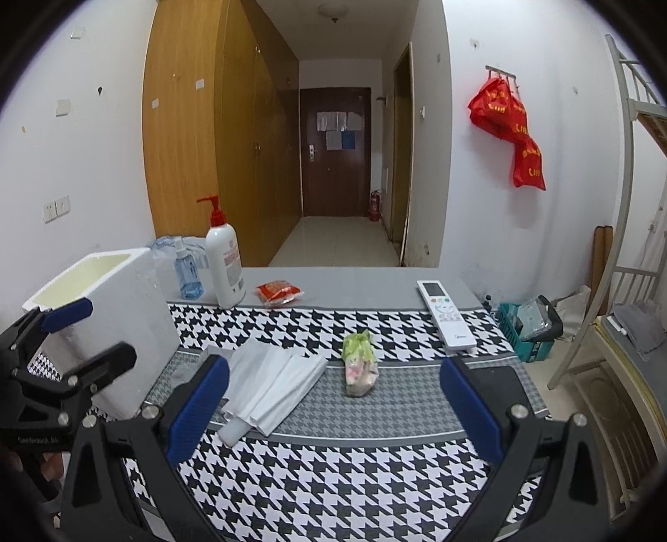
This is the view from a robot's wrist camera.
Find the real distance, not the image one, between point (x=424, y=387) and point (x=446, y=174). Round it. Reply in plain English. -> Looks like 1.22 metres.
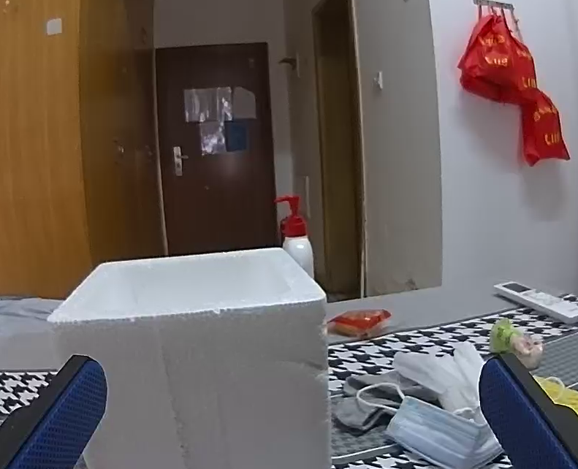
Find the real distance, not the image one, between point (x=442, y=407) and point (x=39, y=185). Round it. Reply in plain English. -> Looks like 1.48 metres.
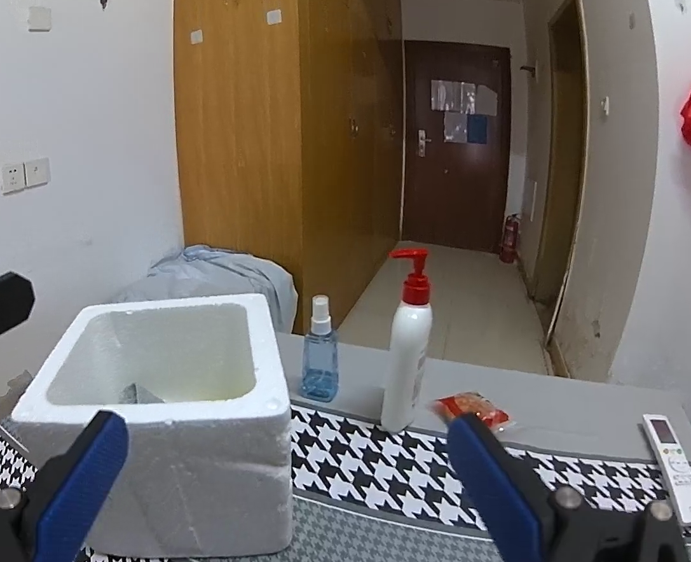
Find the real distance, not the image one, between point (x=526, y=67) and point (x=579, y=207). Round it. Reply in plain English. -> Looks like 1.80 metres.
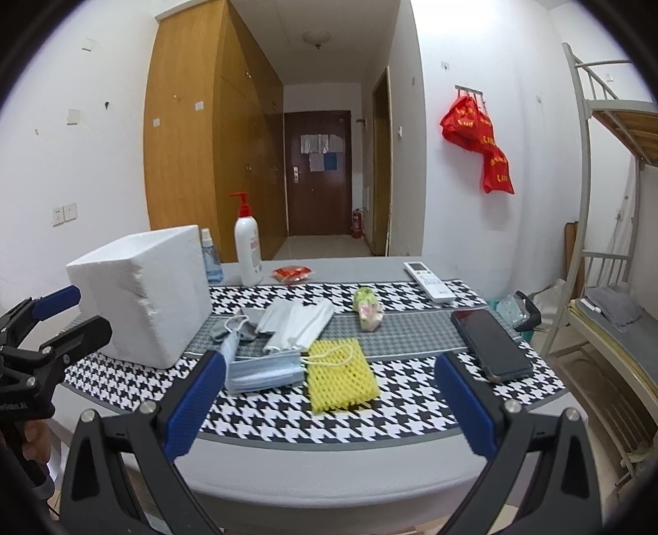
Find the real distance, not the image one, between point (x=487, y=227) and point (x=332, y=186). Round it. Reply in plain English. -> Looks like 2.85 metres.
